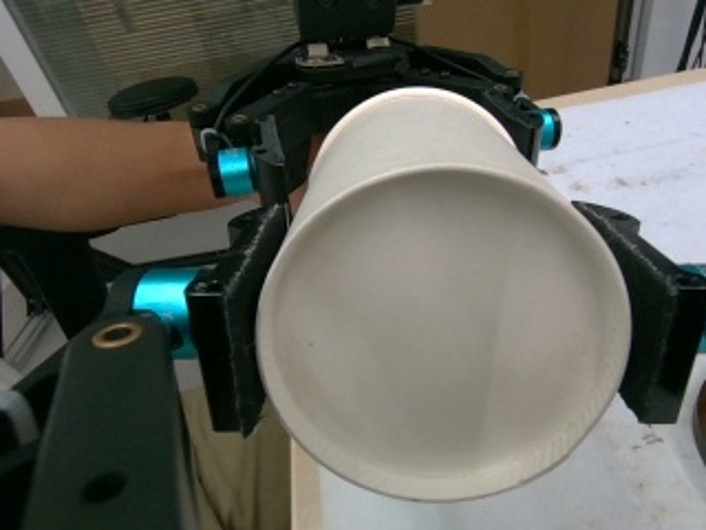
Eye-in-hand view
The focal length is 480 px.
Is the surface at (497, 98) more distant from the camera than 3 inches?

yep

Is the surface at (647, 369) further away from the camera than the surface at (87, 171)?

nope

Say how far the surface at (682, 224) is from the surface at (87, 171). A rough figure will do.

17 inches

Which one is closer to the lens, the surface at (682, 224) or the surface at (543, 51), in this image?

the surface at (682, 224)

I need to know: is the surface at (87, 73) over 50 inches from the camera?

yep

